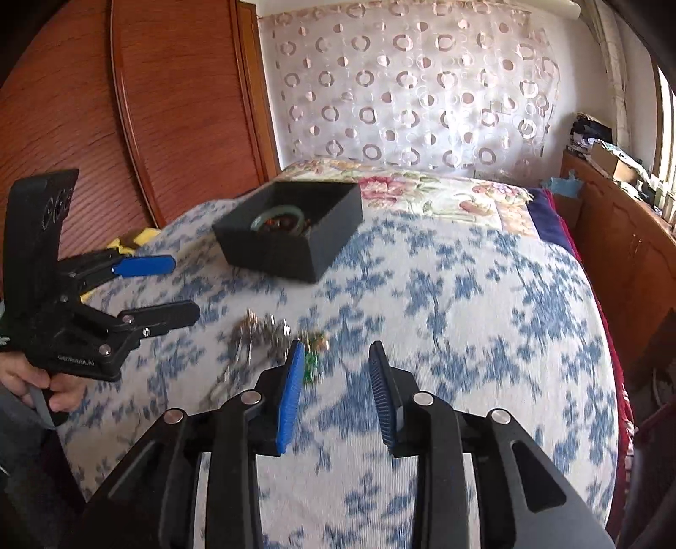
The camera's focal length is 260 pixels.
What's the camera depth reading for the surface at (295, 107)?

74.1 inches

State how much farther from the camera the surface at (444, 205) is than the surface at (181, 396).

31.7 inches

From where this photo was taken, how far away is the surface at (328, 83)?

65.1 inches

Checking: how far is the surface at (279, 251) from the surface at (181, 396)?

6.2 inches

Estimate the camera's range to the surface at (394, 223).

12.7 inches

camera to the surface at (279, 251) distance pls

9.4 inches

Taking 100 inches as the threshold, is the surface at (330, 96) beyond it from the camera? True or false?

false

